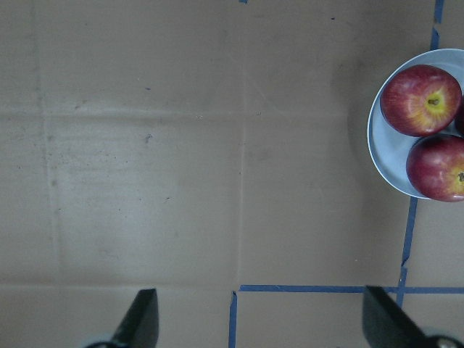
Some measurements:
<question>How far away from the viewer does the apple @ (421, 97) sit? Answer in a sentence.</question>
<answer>From the viewpoint of this photo, the apple @ (421, 97) is 0.352 m away.</answer>
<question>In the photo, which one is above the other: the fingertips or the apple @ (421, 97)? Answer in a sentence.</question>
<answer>In the photo, the apple @ (421, 97) is above the fingertips.</answer>
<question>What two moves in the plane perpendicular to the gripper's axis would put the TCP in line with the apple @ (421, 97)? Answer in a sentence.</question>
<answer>The sideways and vertical offset from the gripper's axis to the apple @ (421, 97) is 0.184 m right and 0.119 m up.</answer>
